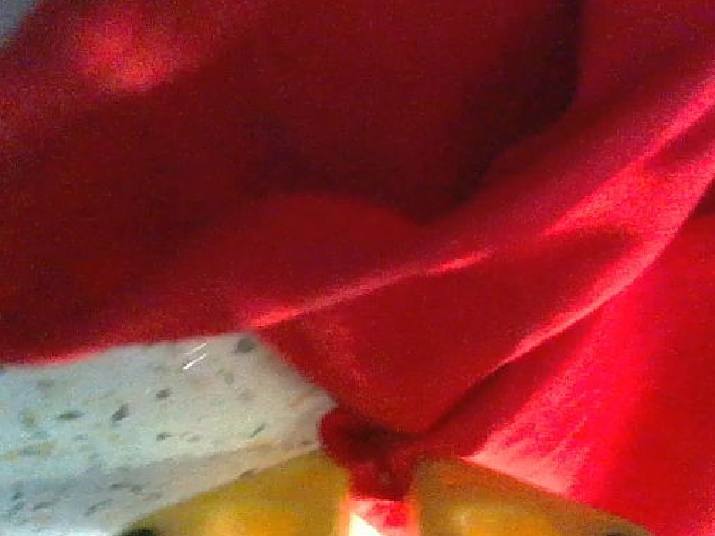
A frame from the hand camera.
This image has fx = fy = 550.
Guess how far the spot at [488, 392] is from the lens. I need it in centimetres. 8.6 cm
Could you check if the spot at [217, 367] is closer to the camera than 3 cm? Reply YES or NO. NO
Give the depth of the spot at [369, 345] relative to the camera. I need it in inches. 3.0 in
